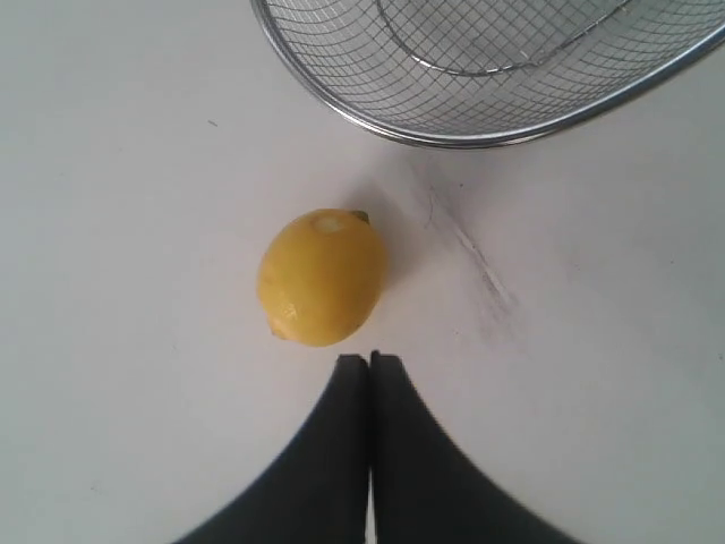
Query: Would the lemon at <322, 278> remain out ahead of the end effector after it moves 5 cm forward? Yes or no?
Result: Yes
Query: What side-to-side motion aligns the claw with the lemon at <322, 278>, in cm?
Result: Something like 2 cm to the left.
